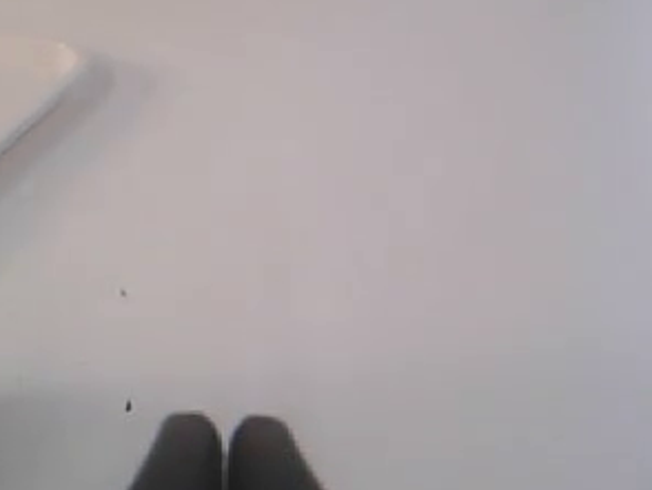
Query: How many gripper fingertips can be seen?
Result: Two
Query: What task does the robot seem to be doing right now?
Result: Unclear; nothing is being handled
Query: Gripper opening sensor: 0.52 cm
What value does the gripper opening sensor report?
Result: 0.52 cm
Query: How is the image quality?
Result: The picture is soft and low in detail, with pale, washed-out colours.
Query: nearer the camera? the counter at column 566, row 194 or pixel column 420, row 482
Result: pixel column 420, row 482
